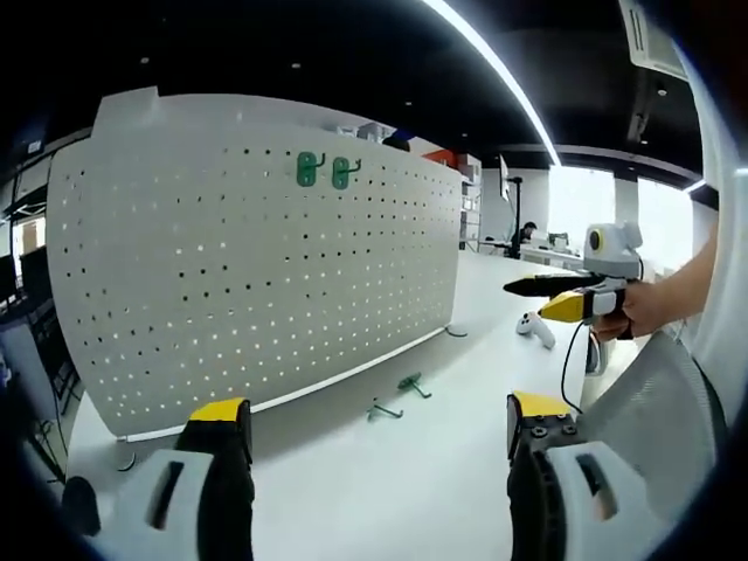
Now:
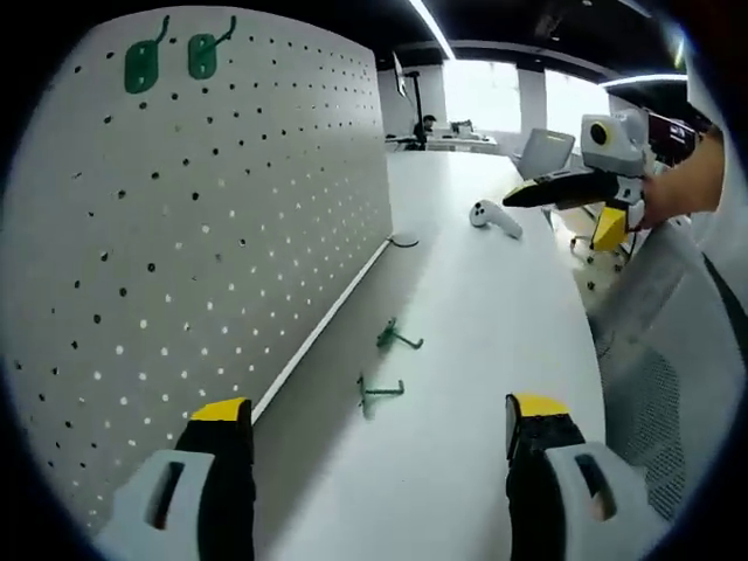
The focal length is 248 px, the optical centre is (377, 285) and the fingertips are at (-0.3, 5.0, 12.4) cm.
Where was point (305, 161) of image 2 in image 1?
[392, 254]
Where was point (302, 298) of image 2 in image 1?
[350, 344]
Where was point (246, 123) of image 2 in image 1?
[359, 222]
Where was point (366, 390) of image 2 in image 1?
[376, 405]
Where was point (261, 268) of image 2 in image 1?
[329, 313]
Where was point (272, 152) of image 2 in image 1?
[371, 244]
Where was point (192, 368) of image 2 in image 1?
[245, 351]
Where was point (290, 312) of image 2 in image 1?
[338, 349]
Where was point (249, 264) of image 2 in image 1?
[322, 308]
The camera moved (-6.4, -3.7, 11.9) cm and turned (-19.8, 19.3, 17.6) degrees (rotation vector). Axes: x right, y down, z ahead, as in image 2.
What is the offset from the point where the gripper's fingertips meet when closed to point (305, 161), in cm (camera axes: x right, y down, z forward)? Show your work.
In image 1: (392, 254)
Lens distortion: too large to triangulate
Depth ≈ 22.4 cm
Right of the camera ≈ -7.3 cm
Down from the camera ≈ -12.7 cm
From the fingertips = (right, down, depth) - fingertips = (-7.3, -12.7, 22.4) - (-0.3, 5.0, 12.4) = (-7.0, -17.7, 10.0) cm
Is that point where the fingertips would close? no
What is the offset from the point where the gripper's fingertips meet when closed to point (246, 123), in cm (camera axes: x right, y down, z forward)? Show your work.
In image 1: (359, 222)
Lens distortion: too large to triangulate
Depth ≈ 14.6 cm
Right of the camera ≈ -10.5 cm
Down from the camera ≈ -13.0 cm
From the fingertips = (right, down, depth) - fingertips = (-10.5, -13.0, 14.6) - (-0.3, 5.0, 12.4) = (-10.2, -18.0, 2.2) cm
Is that point where the fingertips would close? no
